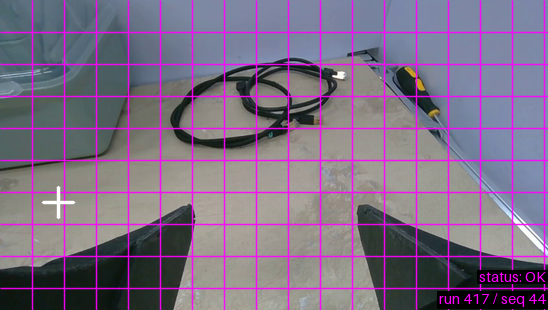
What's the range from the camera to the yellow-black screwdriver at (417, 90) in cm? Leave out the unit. 43.2
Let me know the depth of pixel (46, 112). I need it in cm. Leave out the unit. 28.2
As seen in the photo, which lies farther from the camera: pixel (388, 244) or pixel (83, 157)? pixel (83, 157)
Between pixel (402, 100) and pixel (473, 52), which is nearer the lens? pixel (473, 52)
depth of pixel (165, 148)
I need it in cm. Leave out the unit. 35.6
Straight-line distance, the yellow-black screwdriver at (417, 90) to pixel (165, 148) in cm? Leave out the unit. 37.9
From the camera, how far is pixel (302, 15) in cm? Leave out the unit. 47.8
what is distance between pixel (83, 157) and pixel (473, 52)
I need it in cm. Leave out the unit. 50.0
